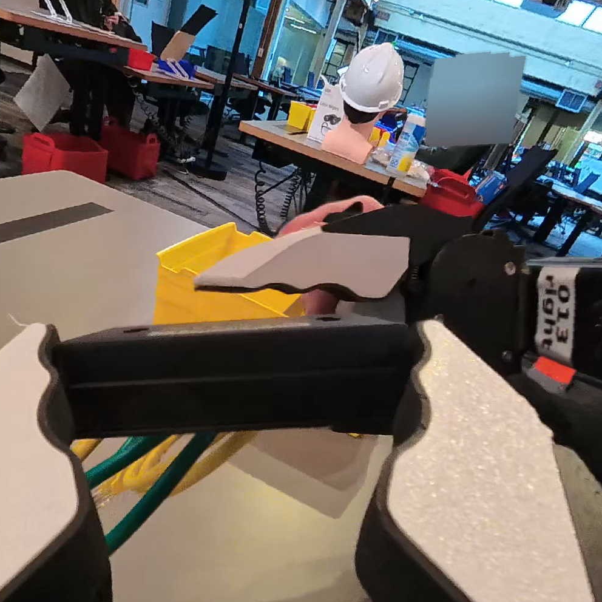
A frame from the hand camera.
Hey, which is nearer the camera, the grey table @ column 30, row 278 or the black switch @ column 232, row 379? black switch
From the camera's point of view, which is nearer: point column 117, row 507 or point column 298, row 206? point column 117, row 507
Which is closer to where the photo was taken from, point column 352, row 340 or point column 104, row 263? point column 352, row 340
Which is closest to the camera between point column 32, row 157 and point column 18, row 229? point column 18, row 229
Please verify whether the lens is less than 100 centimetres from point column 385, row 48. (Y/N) N
